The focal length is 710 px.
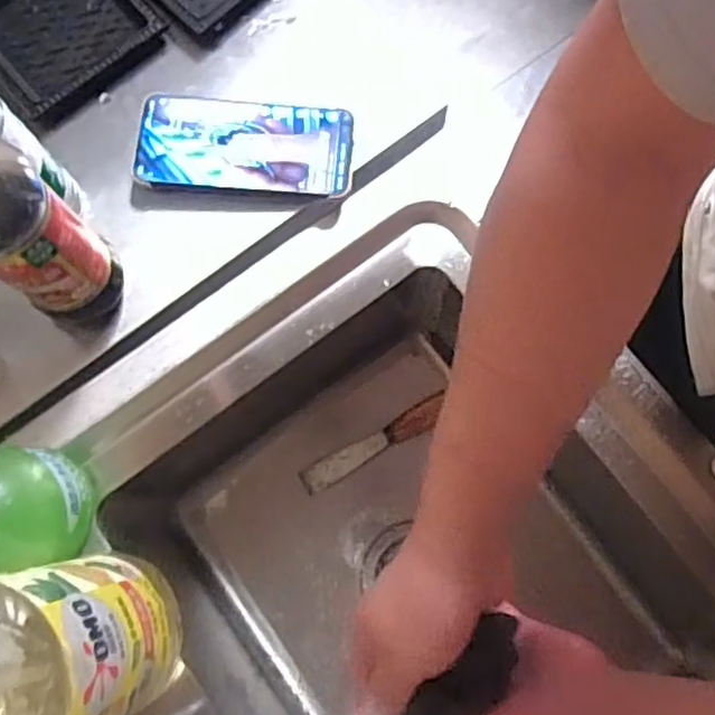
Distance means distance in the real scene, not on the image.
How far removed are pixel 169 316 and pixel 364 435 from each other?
279 millimetres

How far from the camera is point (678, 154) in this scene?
0.293m

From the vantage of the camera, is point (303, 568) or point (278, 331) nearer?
point (278, 331)

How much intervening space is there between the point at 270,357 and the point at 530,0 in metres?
1.515

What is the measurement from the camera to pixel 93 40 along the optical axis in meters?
0.609

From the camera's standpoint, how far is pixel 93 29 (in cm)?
60.9

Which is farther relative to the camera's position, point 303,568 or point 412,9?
point 412,9

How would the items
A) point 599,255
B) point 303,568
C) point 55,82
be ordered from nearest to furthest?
point 599,255 → point 55,82 → point 303,568

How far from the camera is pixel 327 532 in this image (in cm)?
75.6

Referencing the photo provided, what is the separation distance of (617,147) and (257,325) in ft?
1.132

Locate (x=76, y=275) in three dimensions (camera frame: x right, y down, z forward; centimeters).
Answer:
(-18.2, -5.4, 47.5)

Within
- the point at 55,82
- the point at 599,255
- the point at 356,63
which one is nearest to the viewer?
the point at 599,255

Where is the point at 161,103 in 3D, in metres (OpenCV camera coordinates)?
(-0.156, -0.205, 0.573)

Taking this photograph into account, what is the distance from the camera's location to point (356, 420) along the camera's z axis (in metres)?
0.768

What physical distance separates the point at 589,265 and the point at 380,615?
230mm

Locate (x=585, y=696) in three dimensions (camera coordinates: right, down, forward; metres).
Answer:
(0.134, 0.197, 0.421)

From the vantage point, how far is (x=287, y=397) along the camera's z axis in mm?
763

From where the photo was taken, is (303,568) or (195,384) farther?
(303,568)

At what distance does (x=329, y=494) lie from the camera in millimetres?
760

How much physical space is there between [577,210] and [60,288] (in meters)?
0.336

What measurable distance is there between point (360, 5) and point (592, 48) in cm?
163.7

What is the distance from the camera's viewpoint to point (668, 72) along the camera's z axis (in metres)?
0.252

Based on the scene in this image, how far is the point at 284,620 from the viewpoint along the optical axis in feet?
2.416
